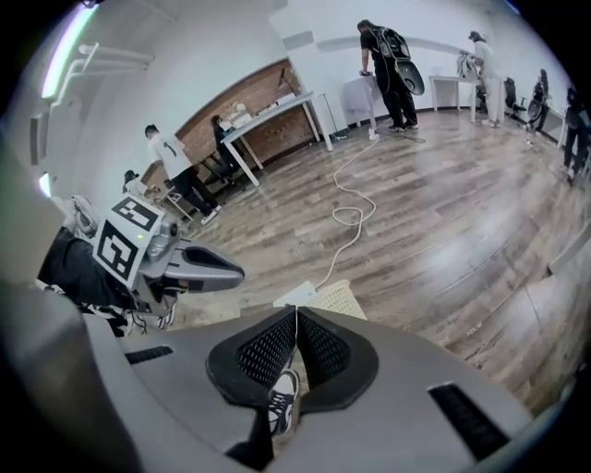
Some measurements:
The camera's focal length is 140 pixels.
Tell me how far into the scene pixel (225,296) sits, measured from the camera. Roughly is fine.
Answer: Roughly 0.9 meters.
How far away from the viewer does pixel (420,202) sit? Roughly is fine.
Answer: Roughly 0.7 meters.
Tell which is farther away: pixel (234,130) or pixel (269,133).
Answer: Pixel (269,133).
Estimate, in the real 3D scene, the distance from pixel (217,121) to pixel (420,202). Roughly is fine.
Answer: Roughly 2.4 meters.
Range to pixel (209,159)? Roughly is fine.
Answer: Roughly 2.0 meters.
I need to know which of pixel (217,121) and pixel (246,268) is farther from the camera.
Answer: Pixel (217,121).
